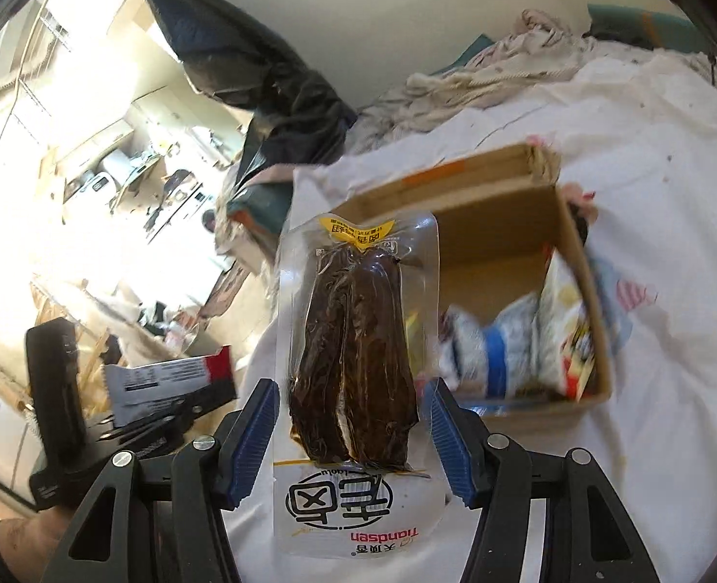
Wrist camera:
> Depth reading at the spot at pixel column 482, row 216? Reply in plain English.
0.264 metres.
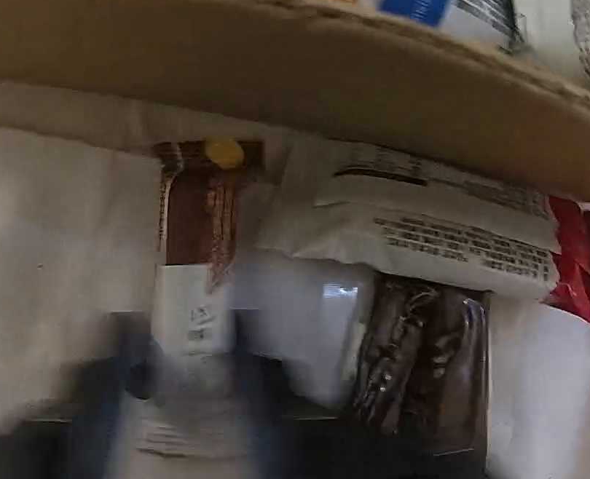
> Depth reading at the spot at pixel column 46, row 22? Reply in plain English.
0.051 metres.
